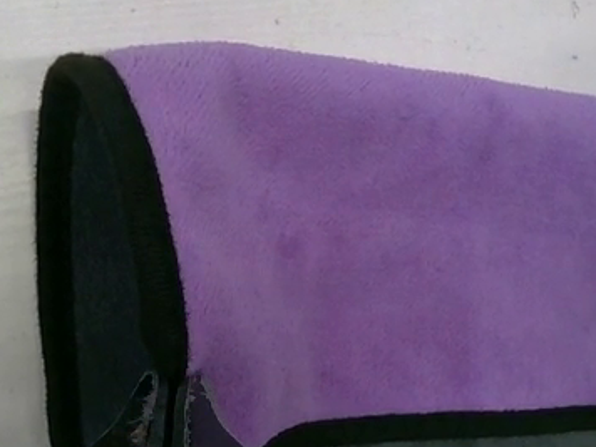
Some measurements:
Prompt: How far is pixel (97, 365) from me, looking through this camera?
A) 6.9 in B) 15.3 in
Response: A) 6.9 in

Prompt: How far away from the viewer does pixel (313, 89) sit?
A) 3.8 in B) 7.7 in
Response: B) 7.7 in

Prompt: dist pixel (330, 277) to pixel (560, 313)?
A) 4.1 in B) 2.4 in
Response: A) 4.1 in

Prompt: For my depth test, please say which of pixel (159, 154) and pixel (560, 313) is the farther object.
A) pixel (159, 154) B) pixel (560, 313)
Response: B) pixel (560, 313)

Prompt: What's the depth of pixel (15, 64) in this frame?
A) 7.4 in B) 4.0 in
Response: A) 7.4 in

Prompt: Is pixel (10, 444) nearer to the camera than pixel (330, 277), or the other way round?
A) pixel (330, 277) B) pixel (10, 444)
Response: B) pixel (10, 444)

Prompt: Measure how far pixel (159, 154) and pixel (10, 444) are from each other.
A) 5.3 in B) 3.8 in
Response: B) 3.8 in

